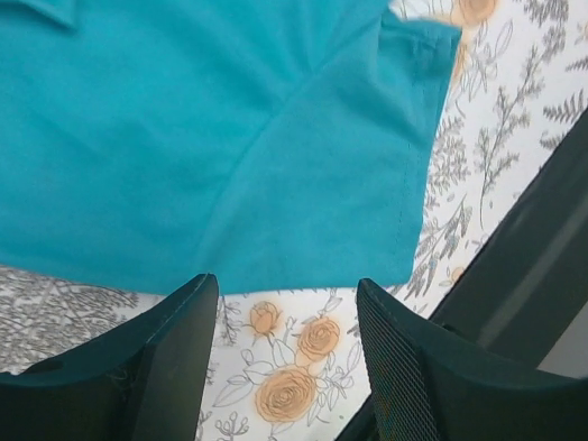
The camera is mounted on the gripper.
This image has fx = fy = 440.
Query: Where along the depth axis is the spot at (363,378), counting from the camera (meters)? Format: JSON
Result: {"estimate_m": 0.285}
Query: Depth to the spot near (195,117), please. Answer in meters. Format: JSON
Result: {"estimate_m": 0.206}
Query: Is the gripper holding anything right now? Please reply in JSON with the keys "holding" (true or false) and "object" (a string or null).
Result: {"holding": false, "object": null}
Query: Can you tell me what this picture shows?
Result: Two black gripper fingers are open near a piece of teal fabric lying on a white surface with a floral pattern.
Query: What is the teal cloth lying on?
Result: It is lying on a white surface printed with flowers and leaves.
